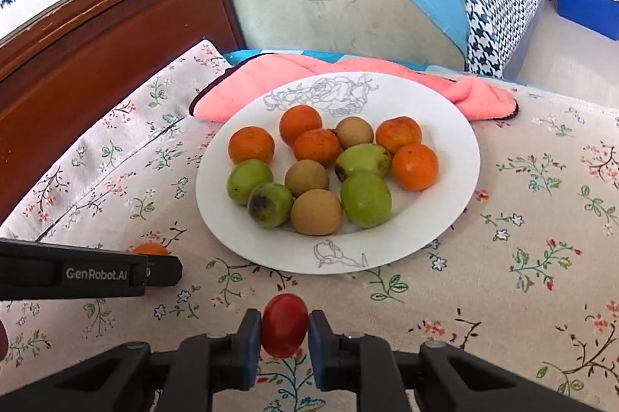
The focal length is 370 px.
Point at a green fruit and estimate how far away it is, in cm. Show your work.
Location: (366, 200)
Endpoints: (359, 172), (373, 227)
Size in pixels = √((373 − 359)² + (227 − 172)²) = 57 px
Actual size ≈ 3.3 cm
Distance from the camera = focal length × actual size / size in pixels = 370 × 3.3 / 57 = 21.4 cm
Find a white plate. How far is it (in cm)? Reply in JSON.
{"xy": [372, 95], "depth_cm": 29.4}
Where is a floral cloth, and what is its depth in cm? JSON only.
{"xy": [559, 277], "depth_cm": 17.2}
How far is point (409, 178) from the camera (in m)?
0.217
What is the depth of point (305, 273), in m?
0.215
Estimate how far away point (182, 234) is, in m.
0.266
